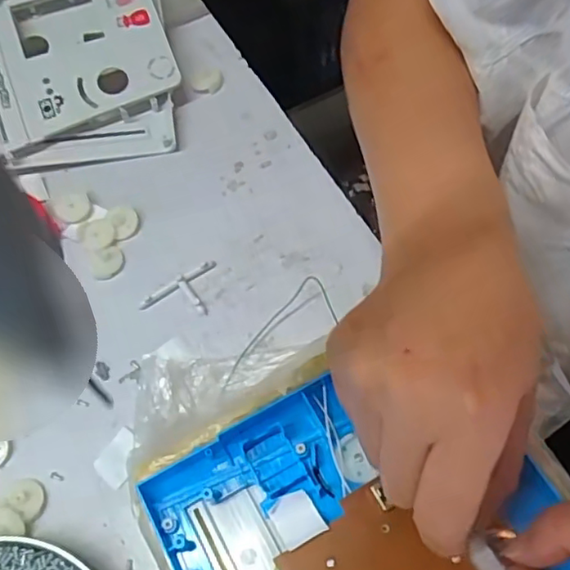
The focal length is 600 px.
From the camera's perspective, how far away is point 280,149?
0.42 metres

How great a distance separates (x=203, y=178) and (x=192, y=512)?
0.22m

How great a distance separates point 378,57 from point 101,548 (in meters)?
0.30

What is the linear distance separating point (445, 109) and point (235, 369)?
176 mm

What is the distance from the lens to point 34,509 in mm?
308

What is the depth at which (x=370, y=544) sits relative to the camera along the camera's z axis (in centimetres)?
26.1

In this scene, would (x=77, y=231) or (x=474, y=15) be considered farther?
(x=77, y=231)

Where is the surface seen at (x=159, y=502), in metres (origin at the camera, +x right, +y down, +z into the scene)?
(-0.059, 0.102, 0.276)

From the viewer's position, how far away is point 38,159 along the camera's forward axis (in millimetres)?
410

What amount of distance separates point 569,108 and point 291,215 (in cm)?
16.8

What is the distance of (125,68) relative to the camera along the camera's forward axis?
0.42 metres

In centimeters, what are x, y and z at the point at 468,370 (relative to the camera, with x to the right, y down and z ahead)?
(6.5, 3.1, 21.4)

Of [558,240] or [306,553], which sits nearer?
[306,553]

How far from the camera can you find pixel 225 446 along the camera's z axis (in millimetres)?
286

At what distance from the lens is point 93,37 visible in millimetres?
431

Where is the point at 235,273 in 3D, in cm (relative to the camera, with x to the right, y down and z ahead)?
(-3.1, -0.7, 37.4)

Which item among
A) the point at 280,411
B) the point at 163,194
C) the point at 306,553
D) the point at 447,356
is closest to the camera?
the point at 447,356

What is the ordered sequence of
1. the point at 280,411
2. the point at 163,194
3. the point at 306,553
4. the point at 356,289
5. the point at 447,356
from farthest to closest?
the point at 163,194, the point at 356,289, the point at 280,411, the point at 306,553, the point at 447,356

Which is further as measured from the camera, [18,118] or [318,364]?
[18,118]

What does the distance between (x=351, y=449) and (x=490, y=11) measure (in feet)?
0.76

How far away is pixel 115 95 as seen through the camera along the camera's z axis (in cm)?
41.4

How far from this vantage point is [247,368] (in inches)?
13.33

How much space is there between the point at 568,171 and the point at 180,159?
0.805 feet
